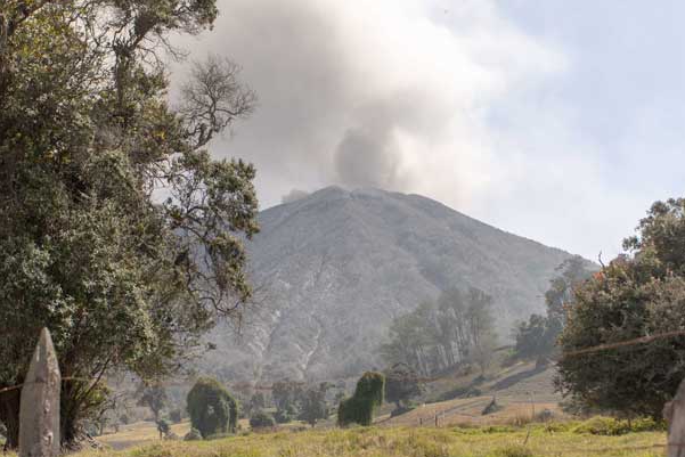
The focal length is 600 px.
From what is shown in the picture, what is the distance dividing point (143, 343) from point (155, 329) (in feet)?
7.44

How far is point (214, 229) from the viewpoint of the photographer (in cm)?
2522

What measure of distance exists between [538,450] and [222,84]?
1967 cm

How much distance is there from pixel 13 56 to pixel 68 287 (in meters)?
7.93

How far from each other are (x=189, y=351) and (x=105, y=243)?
8355mm

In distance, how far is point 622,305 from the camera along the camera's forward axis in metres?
30.3

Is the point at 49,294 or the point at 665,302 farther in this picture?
the point at 665,302

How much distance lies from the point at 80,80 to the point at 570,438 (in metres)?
22.1

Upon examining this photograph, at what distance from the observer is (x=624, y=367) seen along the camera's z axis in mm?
27558

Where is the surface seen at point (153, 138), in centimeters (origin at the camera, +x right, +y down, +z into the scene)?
(-782, -370, 2485)

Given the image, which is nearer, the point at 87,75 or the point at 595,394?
the point at 87,75

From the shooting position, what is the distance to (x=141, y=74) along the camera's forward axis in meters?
25.4

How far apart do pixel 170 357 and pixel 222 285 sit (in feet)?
11.9

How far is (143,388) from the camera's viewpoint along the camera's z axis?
26.4 meters

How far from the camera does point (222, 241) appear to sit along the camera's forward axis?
2514cm

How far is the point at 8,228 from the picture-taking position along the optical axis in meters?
17.6

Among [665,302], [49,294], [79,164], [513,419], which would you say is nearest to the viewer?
[49,294]

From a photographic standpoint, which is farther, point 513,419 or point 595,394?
point 513,419

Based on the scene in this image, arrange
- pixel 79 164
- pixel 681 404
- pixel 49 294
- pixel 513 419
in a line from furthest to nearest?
pixel 513 419, pixel 79 164, pixel 49 294, pixel 681 404

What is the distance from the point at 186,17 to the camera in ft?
85.6

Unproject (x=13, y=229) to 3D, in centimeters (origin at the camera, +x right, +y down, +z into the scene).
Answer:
(-980, 4, 1779)

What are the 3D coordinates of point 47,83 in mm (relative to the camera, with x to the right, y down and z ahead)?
(-9448, -4617, 19258)

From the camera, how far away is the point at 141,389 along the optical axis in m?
26.9
